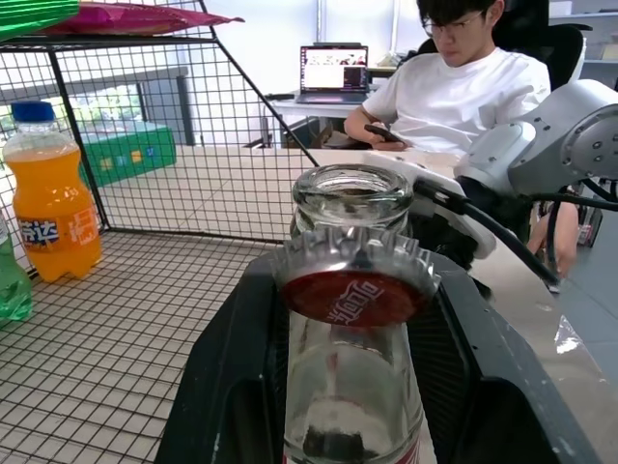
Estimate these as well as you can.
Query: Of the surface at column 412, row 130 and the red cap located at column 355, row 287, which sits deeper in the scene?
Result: the surface at column 412, row 130
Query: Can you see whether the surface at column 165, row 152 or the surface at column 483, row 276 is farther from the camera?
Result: the surface at column 165, row 152
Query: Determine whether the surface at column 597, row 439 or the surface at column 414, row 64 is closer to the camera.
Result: the surface at column 597, row 439
